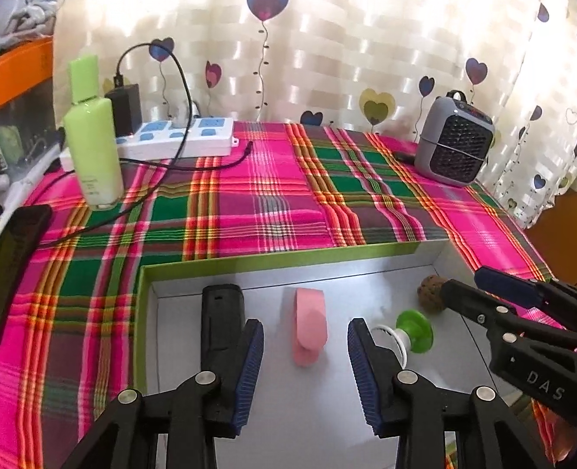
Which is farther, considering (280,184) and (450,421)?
(280,184)

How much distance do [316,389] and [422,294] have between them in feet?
0.356

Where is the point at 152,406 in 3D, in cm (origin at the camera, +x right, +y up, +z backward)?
(-4.4, -5.3, -6.4)

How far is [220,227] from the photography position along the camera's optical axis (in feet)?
0.746

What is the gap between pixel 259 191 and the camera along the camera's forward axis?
0.902 feet

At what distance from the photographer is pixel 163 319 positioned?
0.518 ft

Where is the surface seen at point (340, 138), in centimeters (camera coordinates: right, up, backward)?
(8.4, 16.1, -41.7)

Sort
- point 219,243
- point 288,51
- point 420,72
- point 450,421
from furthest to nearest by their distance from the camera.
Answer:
point 420,72 → point 288,51 → point 219,243 → point 450,421

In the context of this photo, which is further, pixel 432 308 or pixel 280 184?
pixel 280 184

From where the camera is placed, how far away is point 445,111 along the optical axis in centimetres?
29.4

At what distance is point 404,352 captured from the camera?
0.429 feet

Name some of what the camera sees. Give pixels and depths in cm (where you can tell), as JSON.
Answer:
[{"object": "white power strip", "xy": [207, 145], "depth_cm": 30.6}, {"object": "grey heater", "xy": [455, 148], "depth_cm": 31.7}, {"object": "brown walnut", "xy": [429, 295], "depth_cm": 17.8}, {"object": "dark phone", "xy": [5, 276]}, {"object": "black block", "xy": [221, 311], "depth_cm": 14.8}, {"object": "green-and-white knob", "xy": [414, 330], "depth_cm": 14.9}]

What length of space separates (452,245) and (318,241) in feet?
0.394

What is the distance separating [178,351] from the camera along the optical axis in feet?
0.475

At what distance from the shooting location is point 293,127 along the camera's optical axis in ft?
1.372

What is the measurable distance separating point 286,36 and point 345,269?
372 millimetres

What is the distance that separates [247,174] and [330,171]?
4.11 inches

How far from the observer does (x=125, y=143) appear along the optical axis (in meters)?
0.281
